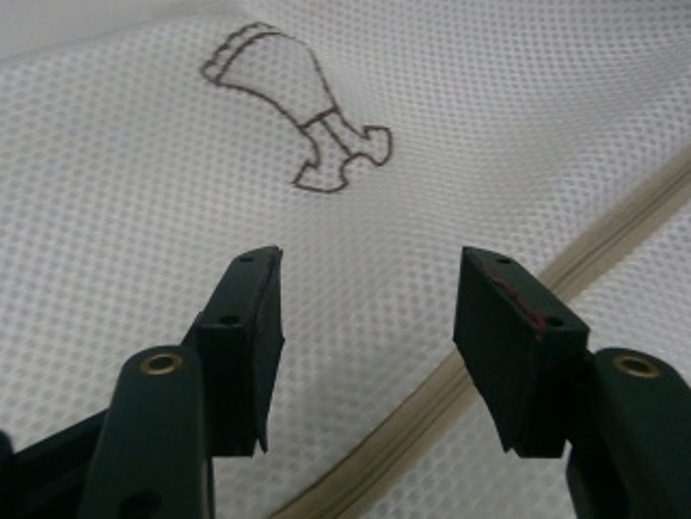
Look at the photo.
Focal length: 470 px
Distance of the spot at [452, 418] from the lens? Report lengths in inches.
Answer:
4.8 in
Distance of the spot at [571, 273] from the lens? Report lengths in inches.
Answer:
6.6 in
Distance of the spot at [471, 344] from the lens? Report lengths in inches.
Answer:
3.8 in
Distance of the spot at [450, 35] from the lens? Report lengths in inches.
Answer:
8.8 in
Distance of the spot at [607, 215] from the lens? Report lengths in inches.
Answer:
7.1 in
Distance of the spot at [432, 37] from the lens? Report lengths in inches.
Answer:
8.8 in
